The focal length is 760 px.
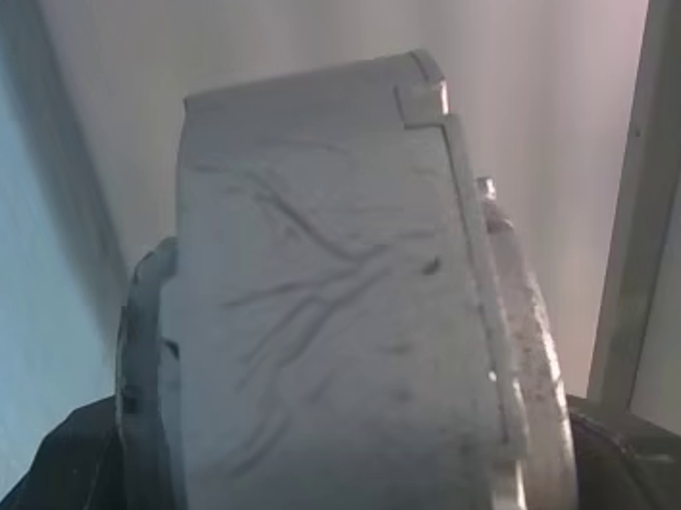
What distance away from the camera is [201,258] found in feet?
0.24

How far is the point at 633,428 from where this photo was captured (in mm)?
79

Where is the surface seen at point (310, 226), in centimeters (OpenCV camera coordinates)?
(-0.3, -0.3, 7.5)

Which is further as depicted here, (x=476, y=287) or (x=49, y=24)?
(x=49, y=24)

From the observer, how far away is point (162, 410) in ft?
0.22

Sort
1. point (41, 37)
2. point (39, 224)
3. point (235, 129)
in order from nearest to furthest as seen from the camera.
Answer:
point (235, 129) < point (39, 224) < point (41, 37)

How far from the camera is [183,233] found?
0.07 meters

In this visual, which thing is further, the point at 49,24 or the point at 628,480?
the point at 49,24

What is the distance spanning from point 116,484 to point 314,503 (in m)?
0.02

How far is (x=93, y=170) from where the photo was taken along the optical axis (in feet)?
1.92

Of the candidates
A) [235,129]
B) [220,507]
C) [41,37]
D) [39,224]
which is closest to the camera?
[220,507]

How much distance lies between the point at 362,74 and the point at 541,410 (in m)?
0.04

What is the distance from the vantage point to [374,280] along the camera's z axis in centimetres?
7.2

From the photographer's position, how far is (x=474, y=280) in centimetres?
7.3

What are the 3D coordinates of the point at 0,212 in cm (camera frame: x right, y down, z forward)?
(-14.5, -1.9, 31.3)

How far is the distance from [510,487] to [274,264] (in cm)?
2.9

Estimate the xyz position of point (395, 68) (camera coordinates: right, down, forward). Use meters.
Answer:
(0.006, -0.022, 0.093)

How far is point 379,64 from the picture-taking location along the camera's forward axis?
0.10m

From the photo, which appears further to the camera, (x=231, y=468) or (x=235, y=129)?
(x=235, y=129)

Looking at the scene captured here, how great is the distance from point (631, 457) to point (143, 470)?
1.89 inches

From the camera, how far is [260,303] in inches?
2.77

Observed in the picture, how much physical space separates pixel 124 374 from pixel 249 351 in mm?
19
